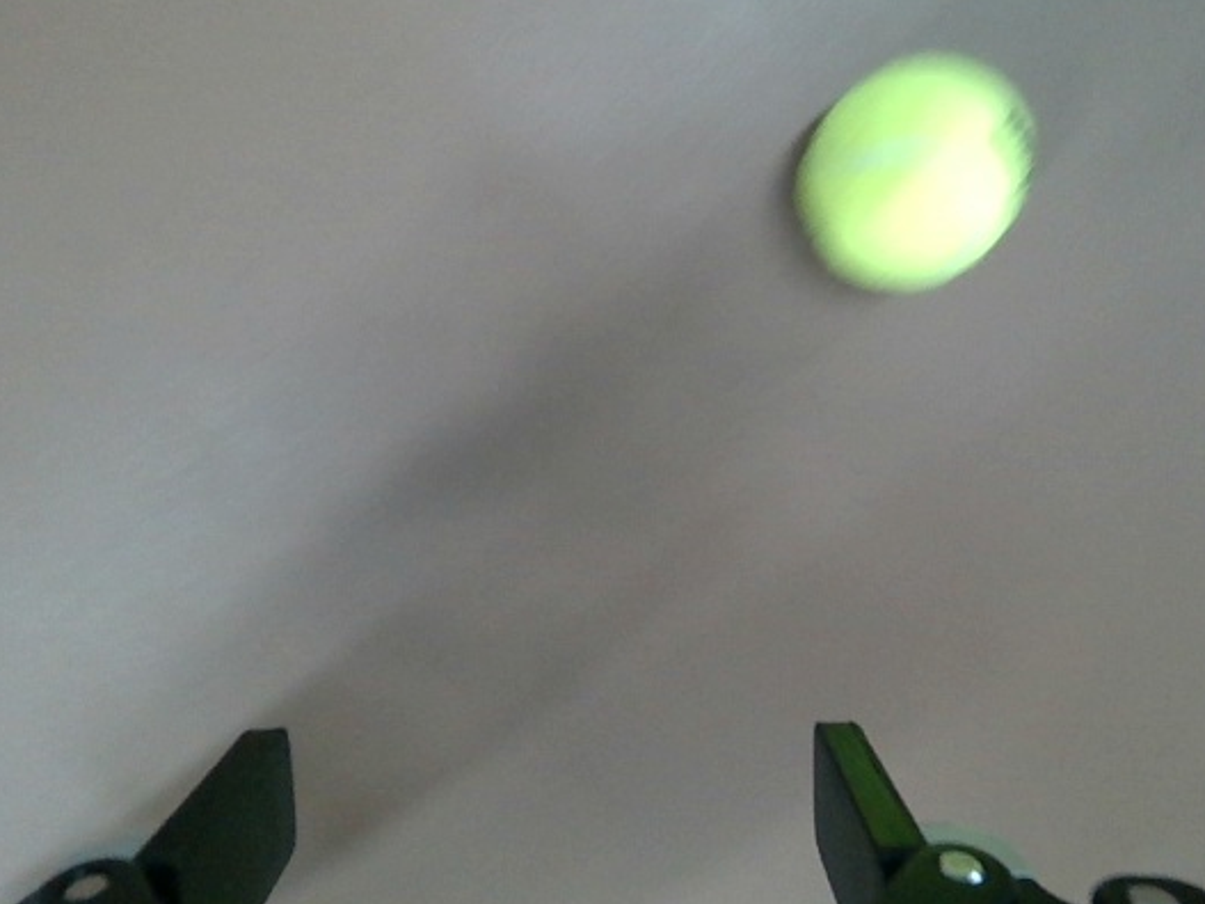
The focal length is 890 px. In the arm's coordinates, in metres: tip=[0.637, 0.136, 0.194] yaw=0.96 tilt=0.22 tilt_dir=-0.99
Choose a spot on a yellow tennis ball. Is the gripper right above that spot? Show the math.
Yellow tennis ball: pixel (915, 168)
Going straight down, the gripper lands at: (620, 413)
Error right in the image ≈ 0.091 m
Error up in the image ≈ 0.094 m
Image right, in the arm's axes = (cos(yaw), sin(yaw)) = (cos(0.96), sin(0.96)) = (0.574, 0.819)
Image up, in the arm's axes = (-sin(yaw), cos(yaw)) = (-0.819, 0.574)
Move = error right × image right + error up × image up = 0.091 × (0.574, 0.819) + 0.094 × (-0.819, 0.574) = (-0.025, 0.128) m
Goal = tip + move = (0.637, 0.136) + (-0.025, 0.128) = (0.612, 0.264) m
Length of the move = √((-0.025)² + 0.128²) = 0.130 m
Lined up (within 0.02 m)? 0.130 ≥ 0.02, so no
